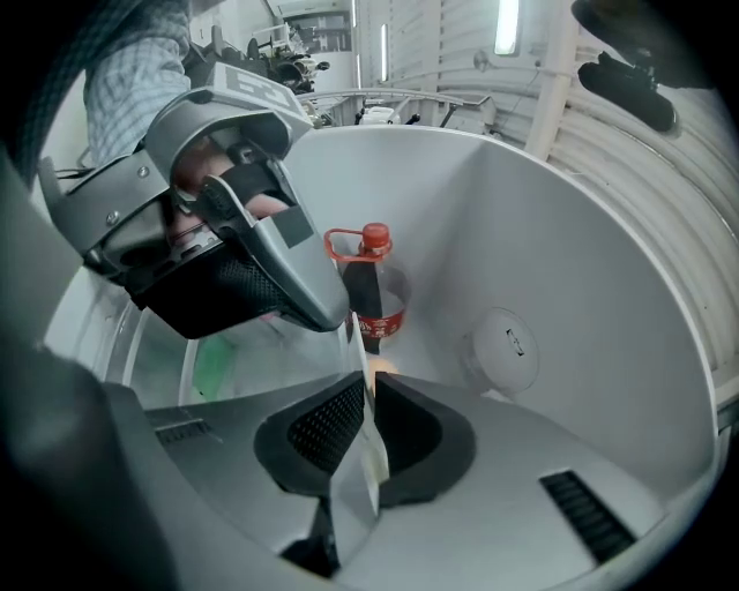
Q1. How far is it from the surface at (275, 222) over to the surface at (409, 188), in inches? Answer in JSON.
A1. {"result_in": 7.8}

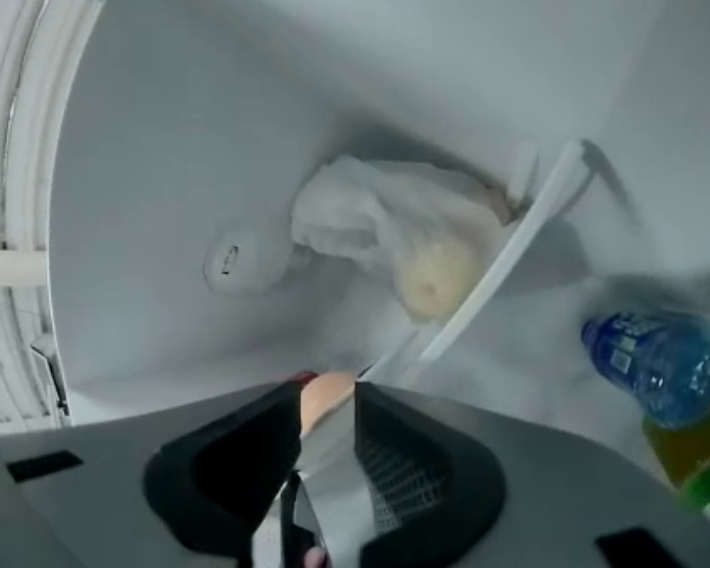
Q2. How far is it from the surface at (185, 320) over to the surface at (404, 212), in inches? Answer in JSON.
A2. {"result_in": 10.7}

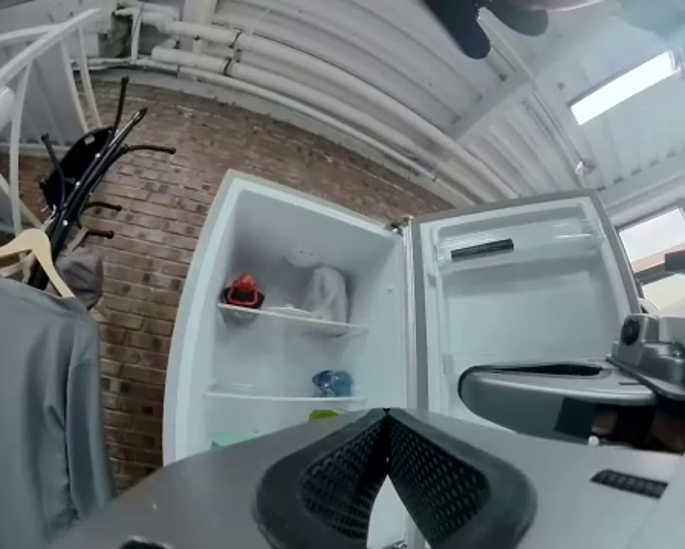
Q3. How far is it from the surface at (225, 133) over to the surface at (202, 380), in inches? Answer in JSON.
A3. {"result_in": 51.1}

